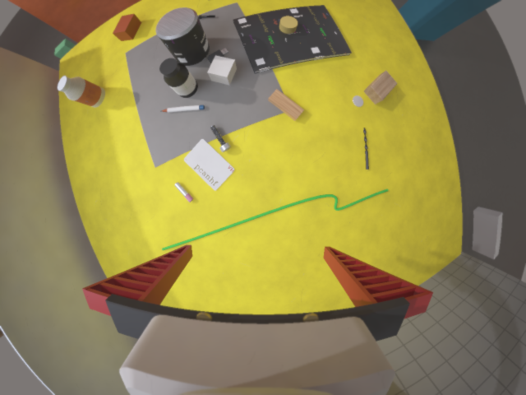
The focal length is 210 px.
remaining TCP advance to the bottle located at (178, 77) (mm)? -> 169
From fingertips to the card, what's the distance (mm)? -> 270
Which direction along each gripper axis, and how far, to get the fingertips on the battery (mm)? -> 140 left; 14 up; 238 forward
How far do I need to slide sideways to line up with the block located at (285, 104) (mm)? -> 48 right
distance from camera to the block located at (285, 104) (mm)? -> 345
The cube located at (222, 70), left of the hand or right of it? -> left
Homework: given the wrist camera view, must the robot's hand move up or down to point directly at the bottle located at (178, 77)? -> up
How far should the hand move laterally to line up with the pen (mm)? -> 139 left
